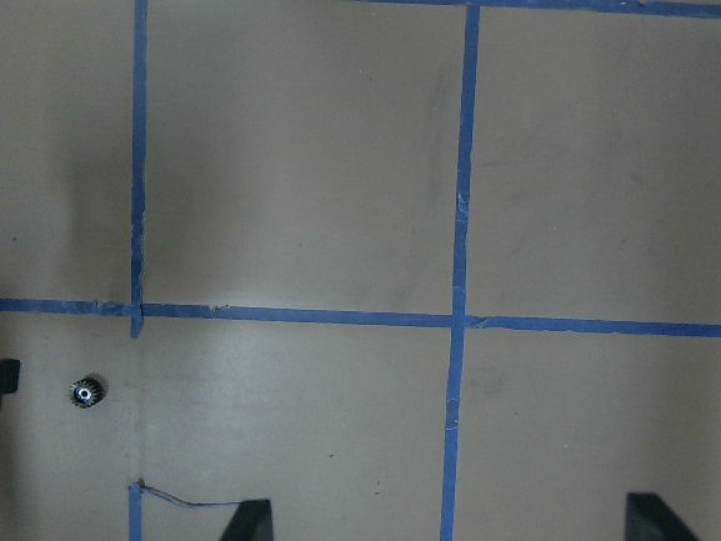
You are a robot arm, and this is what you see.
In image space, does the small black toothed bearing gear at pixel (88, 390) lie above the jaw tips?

Yes.

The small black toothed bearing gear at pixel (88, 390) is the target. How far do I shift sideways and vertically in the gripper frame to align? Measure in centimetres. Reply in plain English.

Aligning the claw with the small black toothed bearing gear at pixel (88, 390) in gripper coordinates takes 25.3 cm left and 4.3 cm down.

